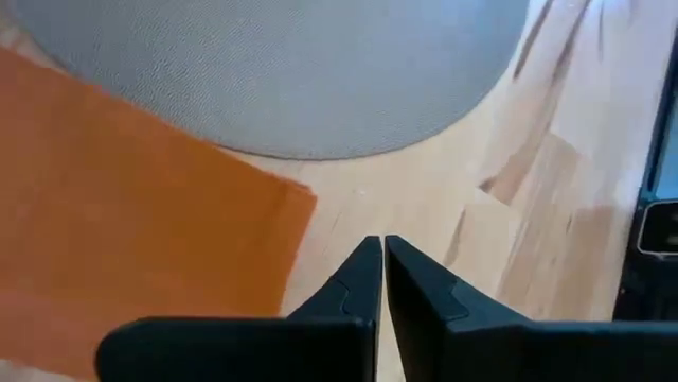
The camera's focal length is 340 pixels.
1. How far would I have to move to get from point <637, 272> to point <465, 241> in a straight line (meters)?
0.142 m
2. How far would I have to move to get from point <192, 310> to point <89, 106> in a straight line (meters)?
0.103 m
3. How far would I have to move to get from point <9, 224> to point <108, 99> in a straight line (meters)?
0.065 m
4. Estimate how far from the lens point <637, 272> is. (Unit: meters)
0.245 m
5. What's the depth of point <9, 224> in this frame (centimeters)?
13.8 cm
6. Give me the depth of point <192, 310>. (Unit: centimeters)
15.2 cm
